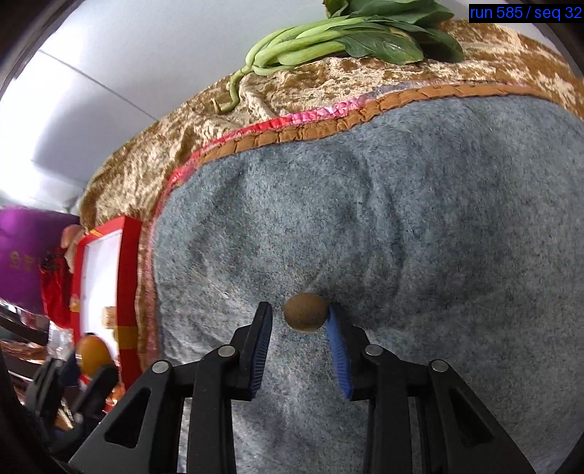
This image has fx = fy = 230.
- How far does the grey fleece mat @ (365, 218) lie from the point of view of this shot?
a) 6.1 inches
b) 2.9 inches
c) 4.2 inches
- c
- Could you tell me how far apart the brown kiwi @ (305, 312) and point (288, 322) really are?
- 0.4 inches
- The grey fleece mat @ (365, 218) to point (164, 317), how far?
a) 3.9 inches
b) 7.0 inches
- b
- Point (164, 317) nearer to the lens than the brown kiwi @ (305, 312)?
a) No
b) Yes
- a
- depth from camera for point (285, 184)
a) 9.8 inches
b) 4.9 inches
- b
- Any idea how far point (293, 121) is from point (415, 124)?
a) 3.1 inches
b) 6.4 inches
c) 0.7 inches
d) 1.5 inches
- a
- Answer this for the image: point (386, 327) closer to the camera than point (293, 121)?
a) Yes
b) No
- a
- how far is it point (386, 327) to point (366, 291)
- 0.8 inches
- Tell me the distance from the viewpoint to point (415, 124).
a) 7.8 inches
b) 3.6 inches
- b
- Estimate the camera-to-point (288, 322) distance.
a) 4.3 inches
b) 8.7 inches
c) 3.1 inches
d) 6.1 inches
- a
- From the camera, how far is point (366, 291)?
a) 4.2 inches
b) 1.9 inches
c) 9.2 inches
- a
